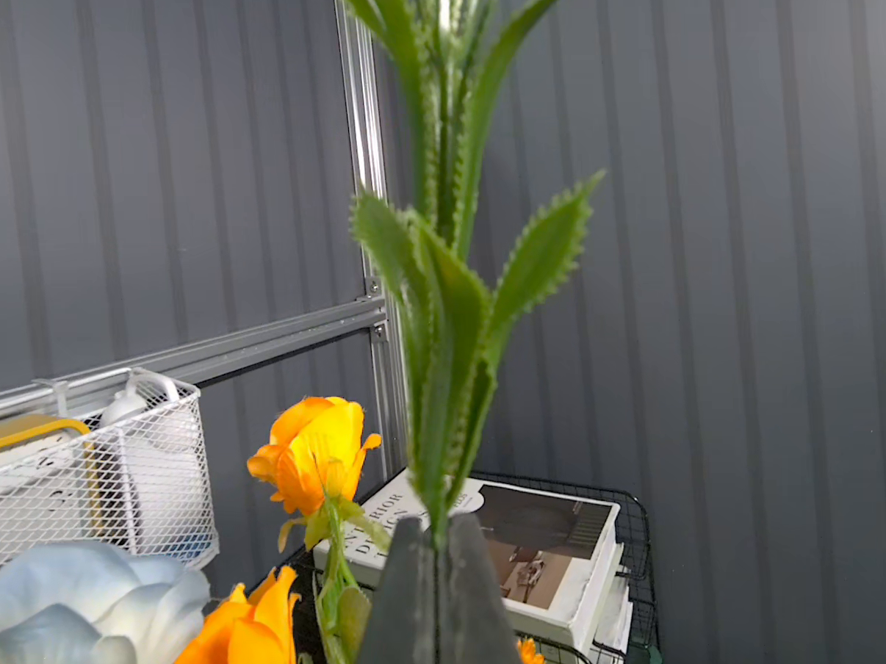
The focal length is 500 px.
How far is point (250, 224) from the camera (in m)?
0.527
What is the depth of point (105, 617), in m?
0.161
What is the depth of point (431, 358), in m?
0.092
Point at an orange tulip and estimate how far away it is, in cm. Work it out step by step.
Position in the image: (309, 460)
Endpoints: (273, 423), (358, 483)
Apparent size = √((358 - 273)² + (483 - 423)²) = 104 px
Real size ≈ 6.1 cm
Distance = focal length · real size / apparent size = 500 · 6.1 / 104 = 29.3 cm
